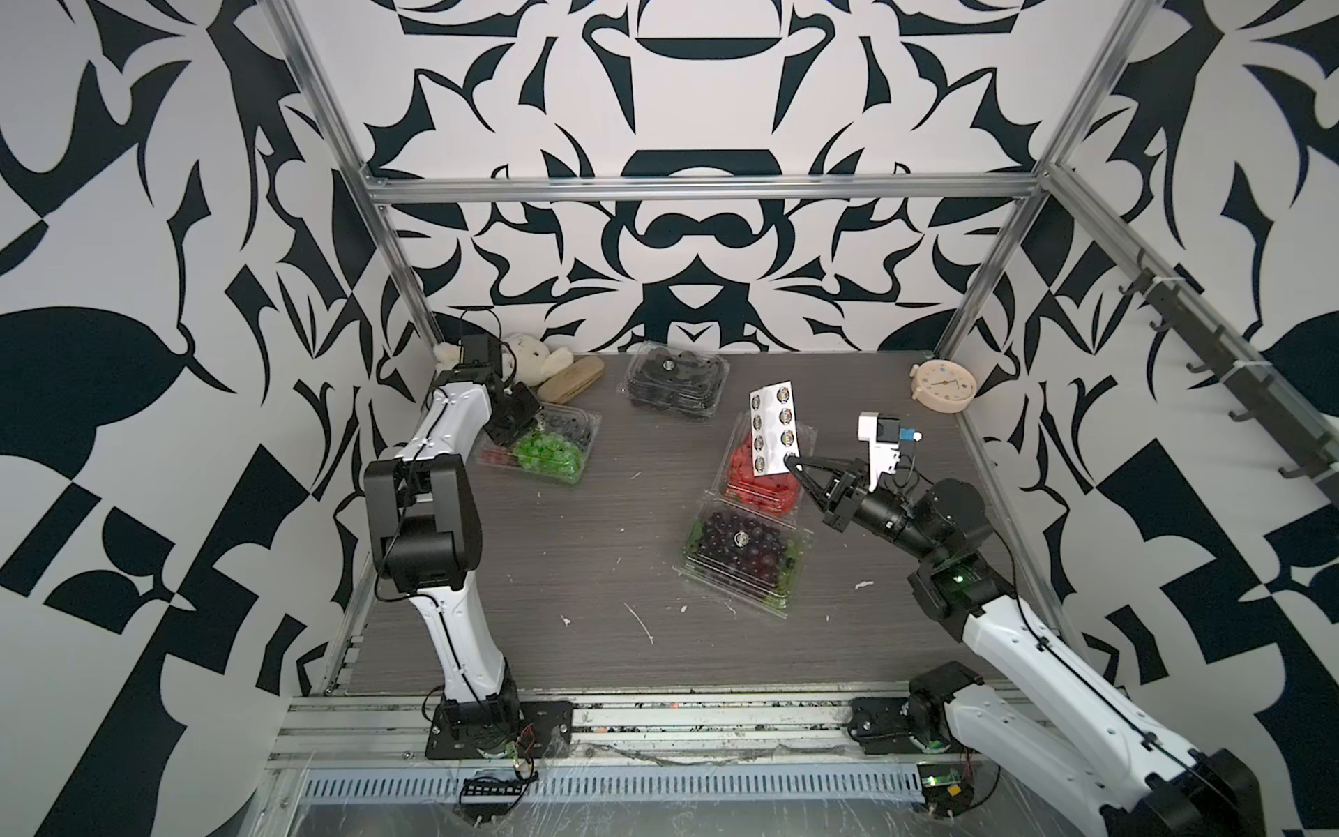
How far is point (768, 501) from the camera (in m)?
0.901
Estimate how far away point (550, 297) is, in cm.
115.0
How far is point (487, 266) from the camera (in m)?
1.087
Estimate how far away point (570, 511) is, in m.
0.984
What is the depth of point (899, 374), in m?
1.195
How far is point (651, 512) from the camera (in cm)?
97.9
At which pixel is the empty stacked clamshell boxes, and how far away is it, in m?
(662, 372), 1.090 m
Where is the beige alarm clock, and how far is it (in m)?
(939, 386), 1.139 m
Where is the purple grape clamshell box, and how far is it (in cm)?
(757, 559), 84.2 cm
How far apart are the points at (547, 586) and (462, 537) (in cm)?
41.3
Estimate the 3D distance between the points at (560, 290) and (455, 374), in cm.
46.2
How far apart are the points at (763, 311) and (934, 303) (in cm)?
37.7
